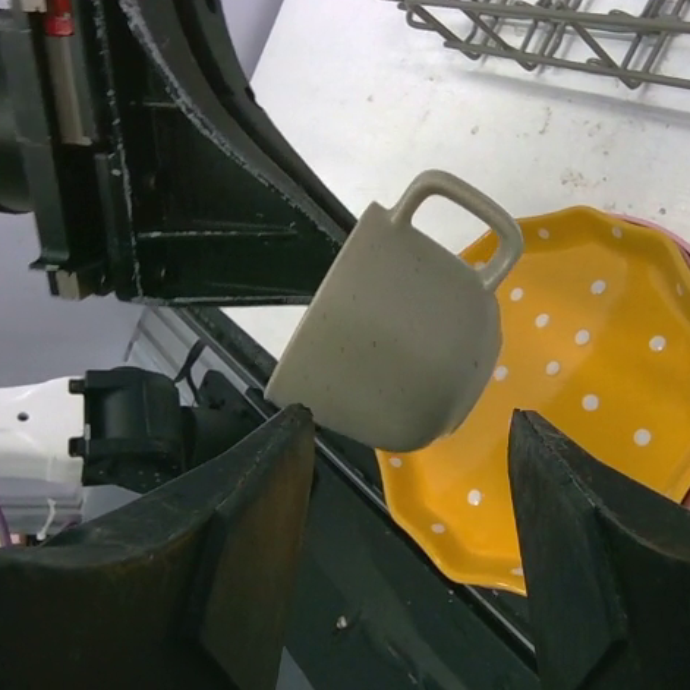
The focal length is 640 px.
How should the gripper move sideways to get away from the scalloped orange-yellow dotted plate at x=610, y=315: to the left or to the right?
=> Left.
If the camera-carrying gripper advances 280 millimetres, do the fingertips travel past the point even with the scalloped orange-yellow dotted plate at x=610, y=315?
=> Yes.
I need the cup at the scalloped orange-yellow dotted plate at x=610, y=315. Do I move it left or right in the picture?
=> Right.
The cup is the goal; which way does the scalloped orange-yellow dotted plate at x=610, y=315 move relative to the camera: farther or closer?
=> Closer.
